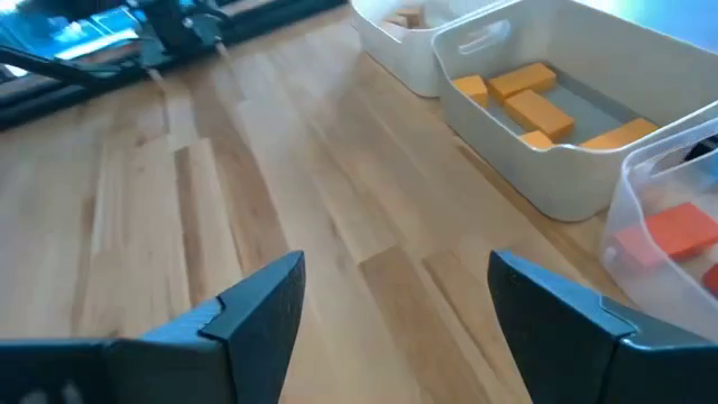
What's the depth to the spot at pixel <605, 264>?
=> 24.5 cm.
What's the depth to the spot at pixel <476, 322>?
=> 23.8 cm.
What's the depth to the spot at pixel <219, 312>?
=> 6.8 cm.
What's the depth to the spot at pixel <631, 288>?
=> 23.0 cm.
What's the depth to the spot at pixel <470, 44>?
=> 35.1 cm.
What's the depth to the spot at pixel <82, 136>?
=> 48.4 cm.
